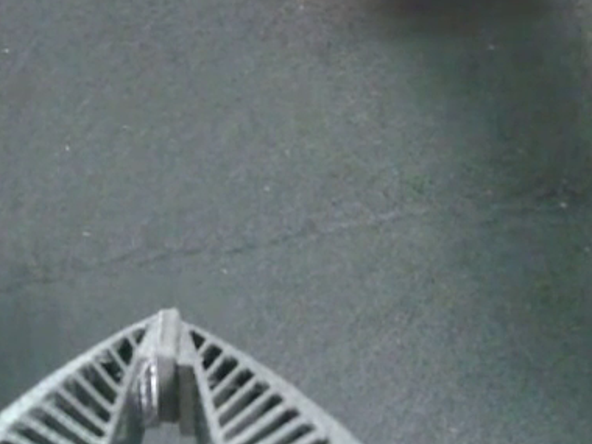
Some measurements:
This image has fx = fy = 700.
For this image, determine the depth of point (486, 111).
27.3 centimetres

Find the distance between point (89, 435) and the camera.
9.7 centimetres

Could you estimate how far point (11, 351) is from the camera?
25.9 centimetres

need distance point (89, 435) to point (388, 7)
24.1 centimetres

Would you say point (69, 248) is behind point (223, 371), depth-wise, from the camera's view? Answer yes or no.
Yes

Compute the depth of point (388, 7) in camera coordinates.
29.7 centimetres

